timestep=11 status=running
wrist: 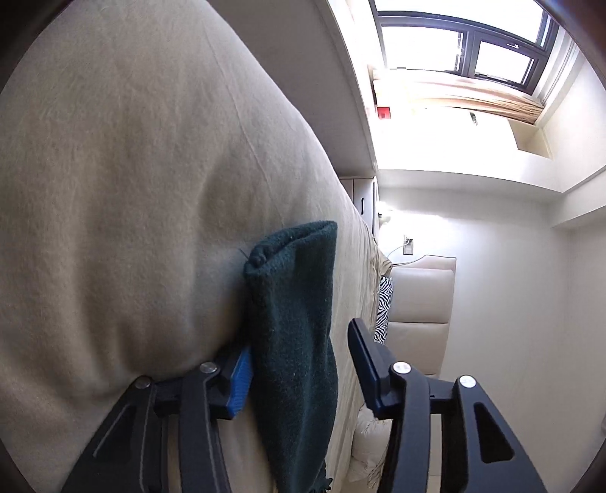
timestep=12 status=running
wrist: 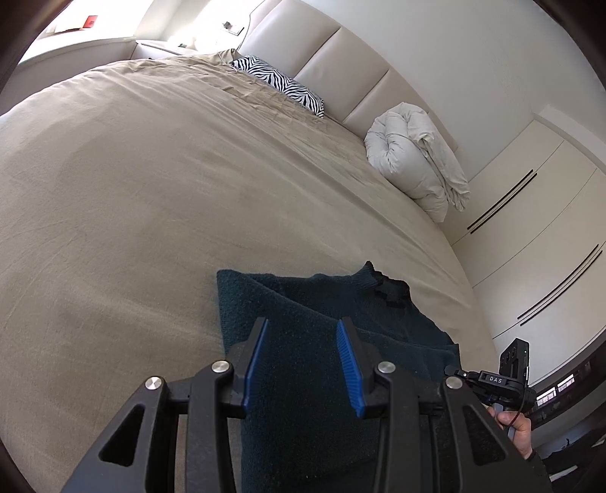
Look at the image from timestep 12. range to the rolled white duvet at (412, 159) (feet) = 3.3
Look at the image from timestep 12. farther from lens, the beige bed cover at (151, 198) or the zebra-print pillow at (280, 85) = zebra-print pillow
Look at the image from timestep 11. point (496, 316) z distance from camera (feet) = 5.1
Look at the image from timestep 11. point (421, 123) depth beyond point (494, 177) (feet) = 0.8
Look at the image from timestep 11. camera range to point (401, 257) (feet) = 6.3
